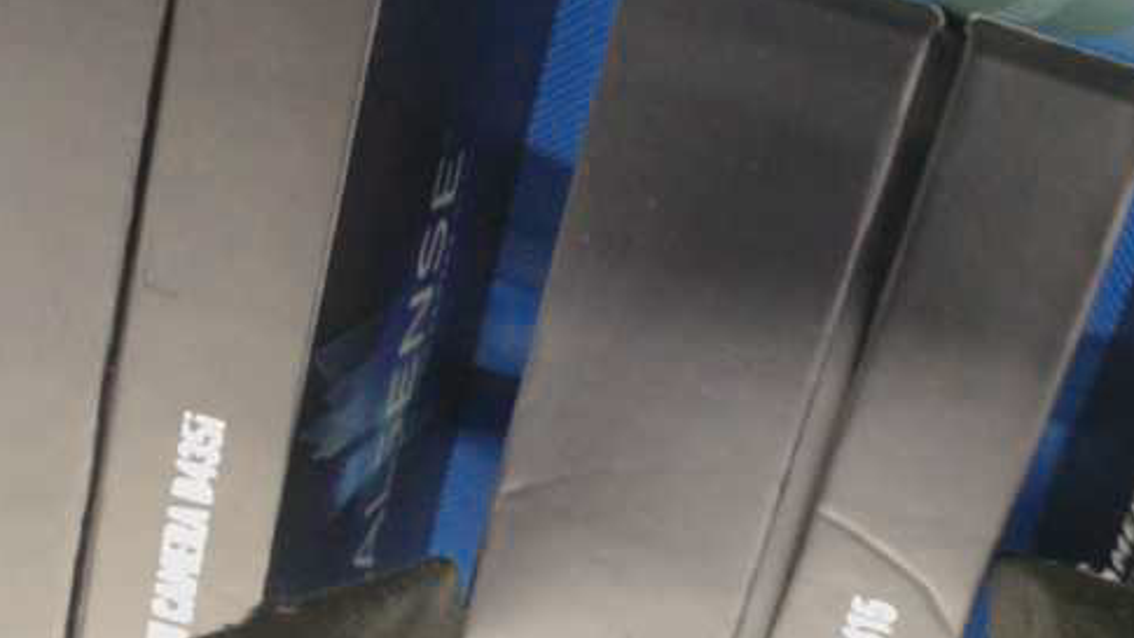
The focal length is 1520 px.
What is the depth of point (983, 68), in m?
0.147
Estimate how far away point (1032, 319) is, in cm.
15.5
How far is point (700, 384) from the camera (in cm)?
16.1
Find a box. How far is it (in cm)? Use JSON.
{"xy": [735, 195], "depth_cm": 15.4}
